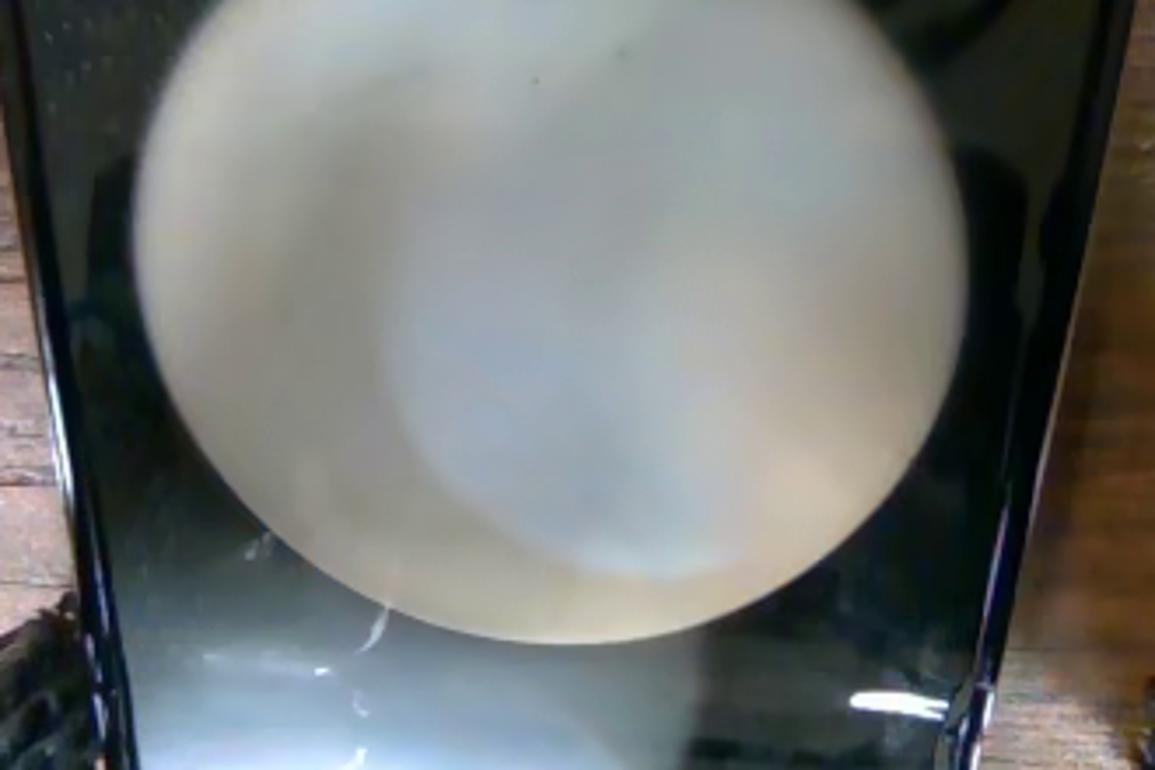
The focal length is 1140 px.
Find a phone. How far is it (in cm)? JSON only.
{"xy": [383, 768], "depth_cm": 10.2}
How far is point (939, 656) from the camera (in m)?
0.097
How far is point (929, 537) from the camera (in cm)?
9.3
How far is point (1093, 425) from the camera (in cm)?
8.9
